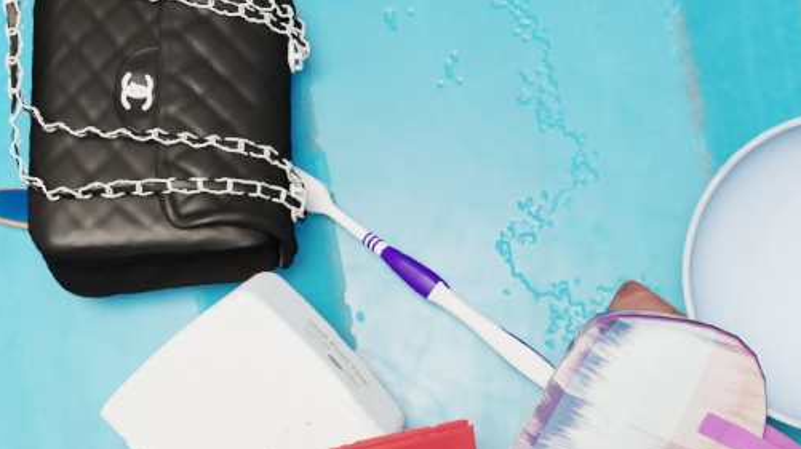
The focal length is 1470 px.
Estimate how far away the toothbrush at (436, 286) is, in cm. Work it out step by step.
Opposite edges: (294, 181), (549, 381)
Actual size across the view ~ 16.0 cm
Size in the image = sqrt((549 - 294)**2 + (381 - 181)**2) = 324 px
Depth = focal length * actual size / size in the image = 1470 * 16.0 / 324 = 72.6 cm
